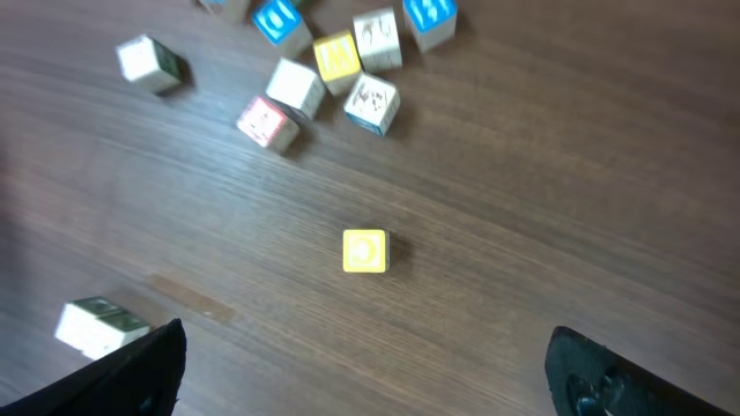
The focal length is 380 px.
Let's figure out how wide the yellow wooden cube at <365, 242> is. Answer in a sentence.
A gripper closing on the yellow wooden cube at <365, 242> needs an opening of about 3.2 cm.
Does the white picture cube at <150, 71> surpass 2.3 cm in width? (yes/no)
Yes.
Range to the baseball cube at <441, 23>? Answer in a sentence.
Measured from the camera, the baseball cube at <441, 23> is 27.2 cm away.
